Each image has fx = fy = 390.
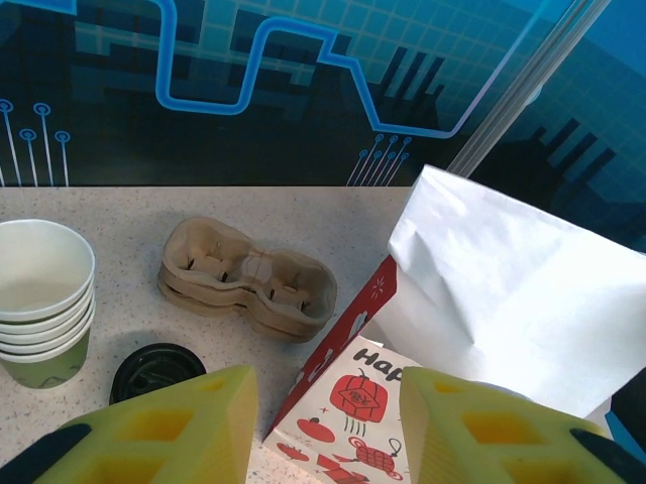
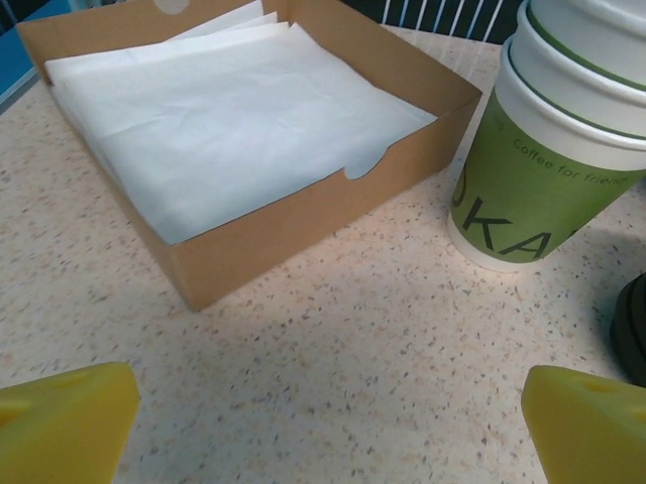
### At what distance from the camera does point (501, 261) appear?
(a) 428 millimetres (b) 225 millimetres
(b) 225 millimetres

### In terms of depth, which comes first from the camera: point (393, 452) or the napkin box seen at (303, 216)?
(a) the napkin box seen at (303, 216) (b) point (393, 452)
(b) point (393, 452)

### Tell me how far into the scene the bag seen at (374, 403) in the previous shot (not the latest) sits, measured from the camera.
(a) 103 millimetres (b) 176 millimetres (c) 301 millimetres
(c) 301 millimetres

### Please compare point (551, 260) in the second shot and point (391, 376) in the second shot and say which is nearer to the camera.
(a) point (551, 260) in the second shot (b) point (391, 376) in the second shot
(b) point (391, 376) in the second shot

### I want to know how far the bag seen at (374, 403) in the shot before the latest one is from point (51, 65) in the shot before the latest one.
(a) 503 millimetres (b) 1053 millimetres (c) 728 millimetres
(a) 503 millimetres

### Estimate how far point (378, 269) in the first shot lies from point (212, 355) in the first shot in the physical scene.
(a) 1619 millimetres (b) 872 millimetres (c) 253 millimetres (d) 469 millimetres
(c) 253 millimetres

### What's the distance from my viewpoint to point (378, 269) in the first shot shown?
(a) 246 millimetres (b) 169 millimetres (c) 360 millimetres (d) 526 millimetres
(c) 360 millimetres

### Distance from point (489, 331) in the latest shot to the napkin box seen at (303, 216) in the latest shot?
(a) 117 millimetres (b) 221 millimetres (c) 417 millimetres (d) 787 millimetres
(a) 117 millimetres

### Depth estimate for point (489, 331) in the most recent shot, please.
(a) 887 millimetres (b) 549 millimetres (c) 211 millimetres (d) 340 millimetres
(c) 211 millimetres

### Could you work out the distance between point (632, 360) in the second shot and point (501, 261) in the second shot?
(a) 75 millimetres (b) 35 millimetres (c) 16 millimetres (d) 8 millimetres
(a) 75 millimetres

